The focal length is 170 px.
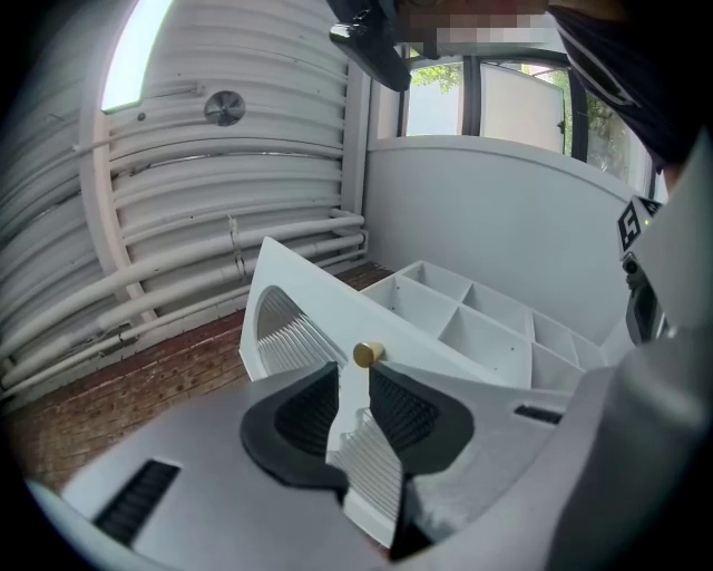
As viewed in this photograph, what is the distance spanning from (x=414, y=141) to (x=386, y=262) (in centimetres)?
102.8

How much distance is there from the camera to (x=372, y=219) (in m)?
1.484

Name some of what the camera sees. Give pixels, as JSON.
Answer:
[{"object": "door", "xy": [292, 300]}, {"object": "knob", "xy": [368, 356]}]

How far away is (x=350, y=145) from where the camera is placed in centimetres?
121.4

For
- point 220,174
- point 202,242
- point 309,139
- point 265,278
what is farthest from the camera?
point 309,139

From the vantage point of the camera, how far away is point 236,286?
85.4cm

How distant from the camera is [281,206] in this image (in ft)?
3.850

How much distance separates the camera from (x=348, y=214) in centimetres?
140.2

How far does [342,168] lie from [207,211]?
1.149 metres

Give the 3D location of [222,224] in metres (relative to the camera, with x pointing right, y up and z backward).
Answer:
(-0.897, 0.404, -0.937)

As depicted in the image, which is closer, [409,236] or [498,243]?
[498,243]

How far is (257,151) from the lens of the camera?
0.890 meters

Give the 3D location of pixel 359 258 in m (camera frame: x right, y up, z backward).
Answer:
(0.048, 0.269, -1.721)

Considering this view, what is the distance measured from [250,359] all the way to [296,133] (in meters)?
1.478

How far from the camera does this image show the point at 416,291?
735 millimetres

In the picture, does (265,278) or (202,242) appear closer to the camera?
(265,278)

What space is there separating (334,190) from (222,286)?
4.099ft

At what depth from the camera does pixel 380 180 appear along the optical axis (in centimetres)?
128.6
